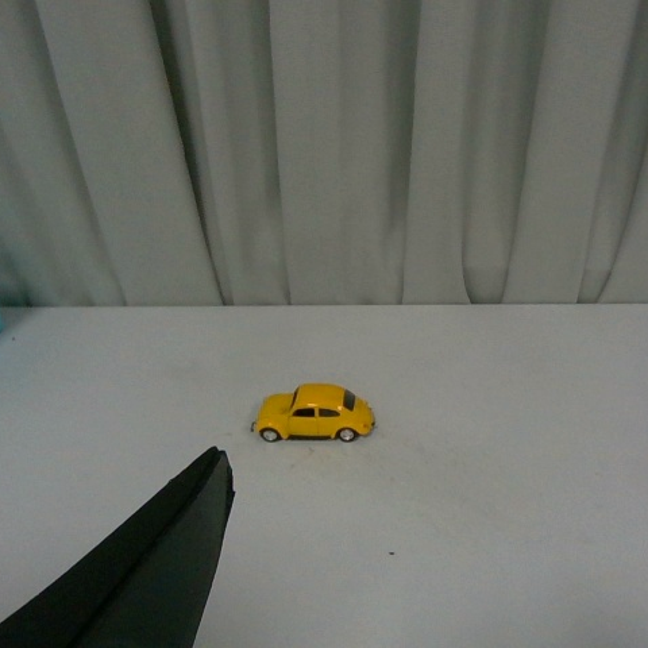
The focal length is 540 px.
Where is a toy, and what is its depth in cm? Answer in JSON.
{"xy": [317, 411], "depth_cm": 45.6}
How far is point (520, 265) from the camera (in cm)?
63.3
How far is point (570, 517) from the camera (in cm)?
40.5
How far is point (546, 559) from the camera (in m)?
0.375
